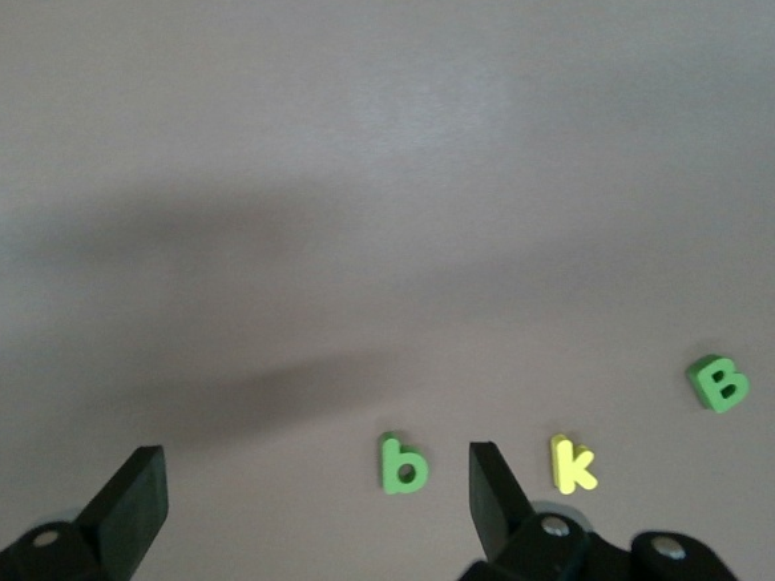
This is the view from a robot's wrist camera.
Input: right shift needed to reach the small green letter located at (404,464)?
Output: yes
Input: Would the small green letter located at (404,464) remain out ahead of the end effector after it moves 20 cm forward?
Output: no
